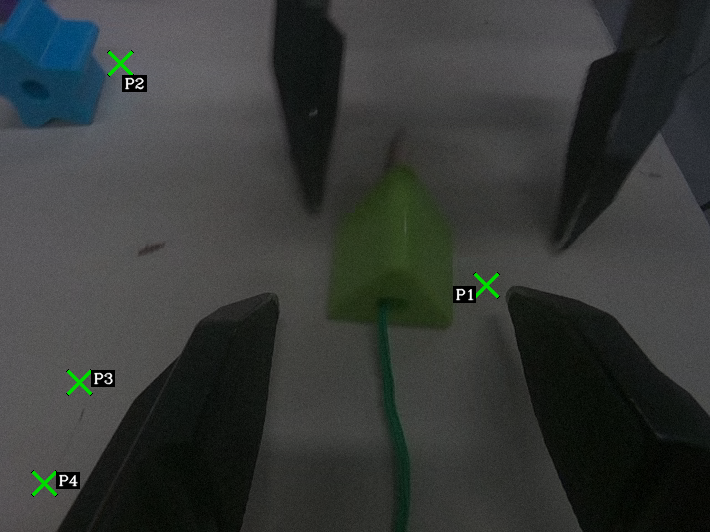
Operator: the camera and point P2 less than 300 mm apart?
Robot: Yes
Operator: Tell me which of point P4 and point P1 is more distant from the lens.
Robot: Point P1
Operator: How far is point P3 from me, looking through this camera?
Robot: Around 101 mm
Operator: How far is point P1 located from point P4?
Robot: Around 111 mm
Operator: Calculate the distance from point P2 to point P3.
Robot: Around 131 mm
